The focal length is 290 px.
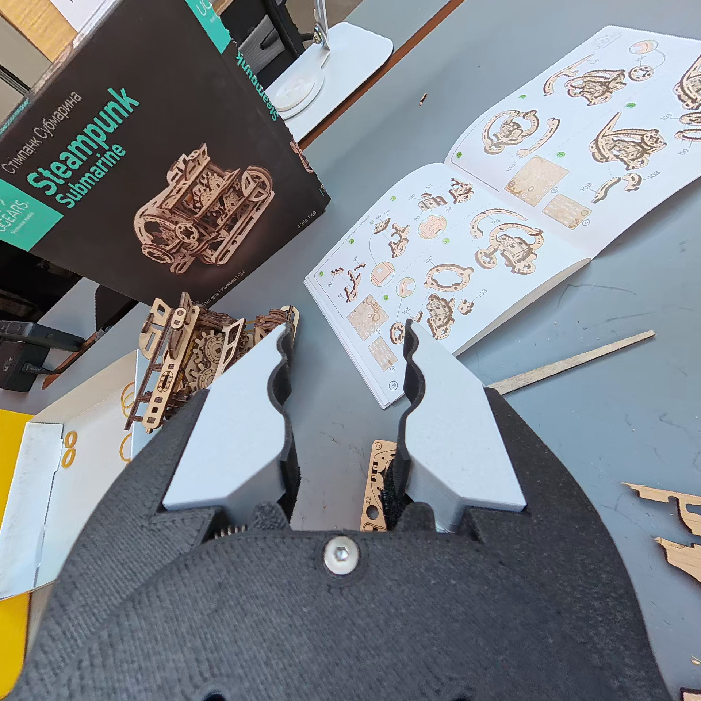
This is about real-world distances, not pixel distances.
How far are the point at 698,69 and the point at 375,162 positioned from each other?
216 mm

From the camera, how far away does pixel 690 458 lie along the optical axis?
0.425 feet

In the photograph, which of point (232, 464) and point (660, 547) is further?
point (660, 547)

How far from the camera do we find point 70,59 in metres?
0.154

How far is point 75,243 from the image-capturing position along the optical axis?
0.706 ft

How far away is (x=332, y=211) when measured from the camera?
0.931ft

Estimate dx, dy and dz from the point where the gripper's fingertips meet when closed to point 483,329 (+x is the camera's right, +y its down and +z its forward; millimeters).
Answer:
(80, 2, 23)

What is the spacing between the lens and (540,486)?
6.4cm

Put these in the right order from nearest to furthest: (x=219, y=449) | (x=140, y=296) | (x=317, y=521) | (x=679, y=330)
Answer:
(x=219, y=449) < (x=679, y=330) < (x=317, y=521) < (x=140, y=296)

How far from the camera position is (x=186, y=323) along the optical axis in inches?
7.61

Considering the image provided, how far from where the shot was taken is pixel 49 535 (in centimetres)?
29.8

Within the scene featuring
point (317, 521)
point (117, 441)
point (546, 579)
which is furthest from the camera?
point (117, 441)

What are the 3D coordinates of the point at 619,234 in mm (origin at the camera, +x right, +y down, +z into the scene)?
(151, -65, 166)

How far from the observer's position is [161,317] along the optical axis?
0.205 meters

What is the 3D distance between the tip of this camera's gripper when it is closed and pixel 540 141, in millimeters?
189

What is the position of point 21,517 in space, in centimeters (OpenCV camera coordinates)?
(-32.7, 16.6, 29.3)

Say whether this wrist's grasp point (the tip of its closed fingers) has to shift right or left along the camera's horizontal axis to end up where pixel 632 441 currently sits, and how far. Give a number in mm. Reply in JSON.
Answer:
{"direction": "right", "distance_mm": 134}

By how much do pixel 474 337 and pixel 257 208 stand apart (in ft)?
0.685

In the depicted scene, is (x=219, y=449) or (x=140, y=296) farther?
(x=140, y=296)

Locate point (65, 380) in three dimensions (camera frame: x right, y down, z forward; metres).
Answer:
(-0.385, 0.040, 0.397)

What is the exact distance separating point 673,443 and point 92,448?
1.536 ft

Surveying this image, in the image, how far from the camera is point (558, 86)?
214 mm

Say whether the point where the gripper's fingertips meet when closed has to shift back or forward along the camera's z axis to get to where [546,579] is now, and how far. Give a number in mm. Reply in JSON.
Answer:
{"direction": "back", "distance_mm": 103}

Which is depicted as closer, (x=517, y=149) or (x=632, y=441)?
(x=632, y=441)

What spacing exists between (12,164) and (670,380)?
1.228 feet

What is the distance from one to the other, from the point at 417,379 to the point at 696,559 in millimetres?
136

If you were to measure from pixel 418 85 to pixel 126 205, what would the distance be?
0.953 feet
